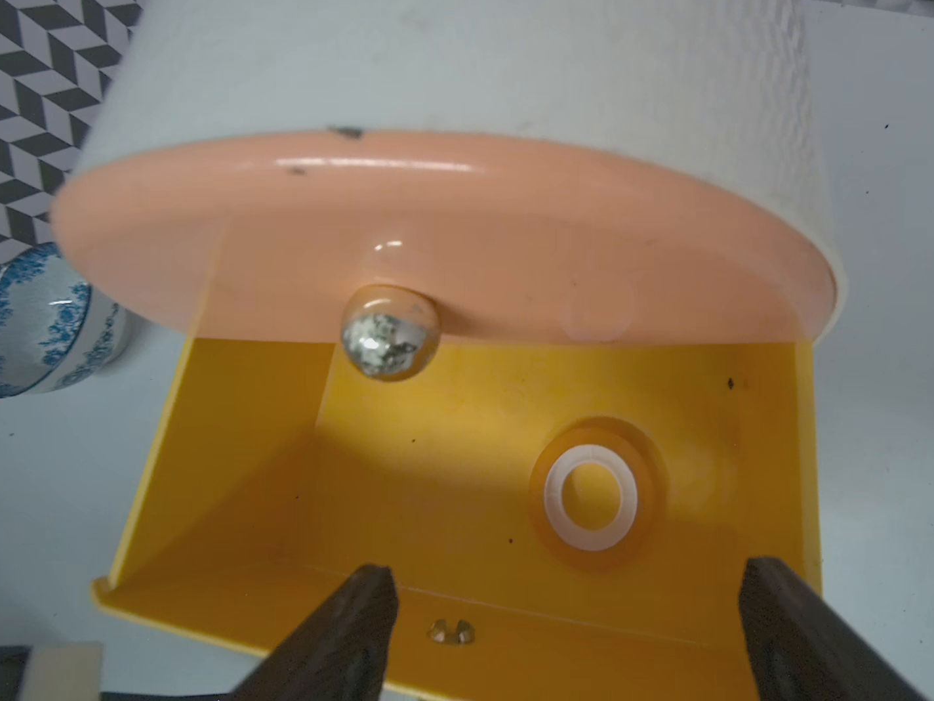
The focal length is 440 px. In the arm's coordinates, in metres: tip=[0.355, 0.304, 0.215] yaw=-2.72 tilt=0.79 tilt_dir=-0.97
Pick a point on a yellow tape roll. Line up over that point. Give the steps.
Yellow tape roll: at (590, 456)
Going straight down, the gripper lands at: (586, 524)
Error right in the image ≈ 0.003 m
Error up in the image ≈ 0.027 m
Image right, in the arm's axes = (cos(yaw), sin(yaw)) = (cos(-2.72), sin(-2.72)) = (-0.912, -0.409)
Image up, in the arm's axes = (-sin(yaw), cos(yaw)) = (0.409, -0.912)
Move = error right × image right + error up × image up = 0.003 × (-0.912, -0.409) + 0.027 × (0.409, -0.912) = (0.008, -0.026) m
Target = tip + move = (0.355, 0.304) + (0.008, -0.026) = (0.363, 0.278) m
Length of the move = √(0.008² + (-0.026)²) = 0.027 m
Lined up to begin with (within 0.02 m)? 0.027 ≥ 0.02, so no
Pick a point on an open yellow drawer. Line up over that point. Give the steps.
Open yellow drawer: at (233, 459)
Going straight down, the gripper lands at: (586, 524)
Error right in the image ≈ -0.146 m
Error up in the image ≈ 0.024 m
Image right, in the arm's axes = (cos(yaw), sin(yaw)) = (cos(-2.72), sin(-2.72)) = (-0.912, -0.409)
Image up, in the arm's axes = (-sin(yaw), cos(yaw)) = (0.409, -0.912)
Move = error right × image right + error up × image up = -0.146 × (-0.912, -0.409) + 0.024 × (0.409, -0.912) = (0.143, 0.038) m
Target = tip + move = (0.355, 0.304) + (0.143, 0.038) = (0.498, 0.342) m
Length of the move = √(0.143² + 0.038²) = 0.148 m
Lined up to begin with (within 0.02 m)? 0.148 ≥ 0.02, so no
